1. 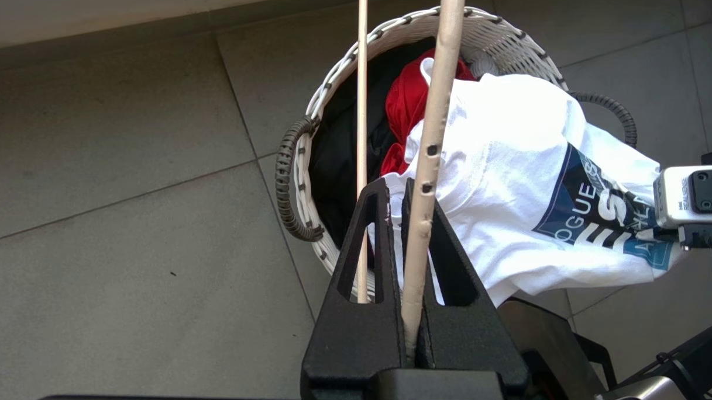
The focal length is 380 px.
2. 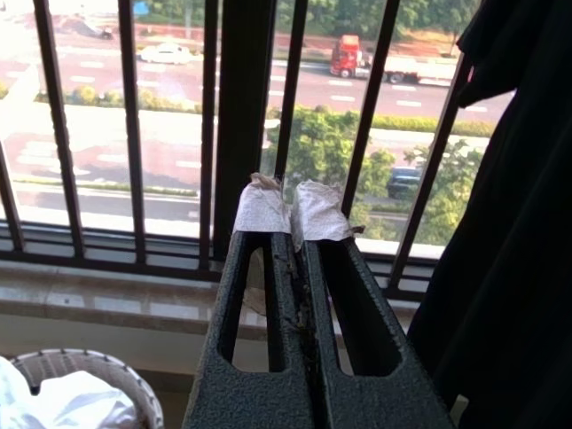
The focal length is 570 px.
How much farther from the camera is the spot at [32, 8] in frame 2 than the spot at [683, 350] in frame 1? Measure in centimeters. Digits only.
37.4
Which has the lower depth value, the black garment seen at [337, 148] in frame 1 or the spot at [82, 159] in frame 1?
black garment seen at [337, 148] in frame 1
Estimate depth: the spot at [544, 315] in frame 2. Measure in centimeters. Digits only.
52.6
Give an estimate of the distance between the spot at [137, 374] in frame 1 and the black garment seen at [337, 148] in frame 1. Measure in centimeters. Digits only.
54.9
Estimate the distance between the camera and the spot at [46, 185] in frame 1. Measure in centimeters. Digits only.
60.5
